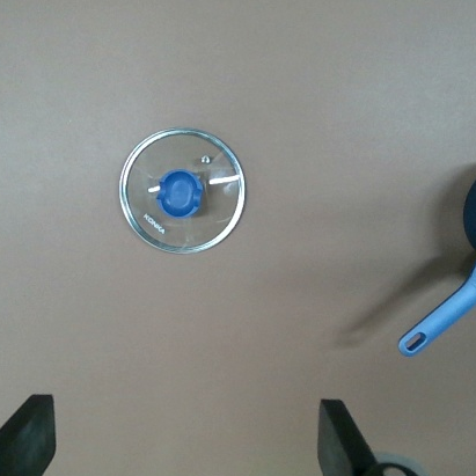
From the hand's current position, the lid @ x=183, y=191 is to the left.
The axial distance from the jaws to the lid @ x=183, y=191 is 42 cm.
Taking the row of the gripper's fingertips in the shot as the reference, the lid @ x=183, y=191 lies above it.
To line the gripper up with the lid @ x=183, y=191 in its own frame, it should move 3 cm left and 11 cm up.
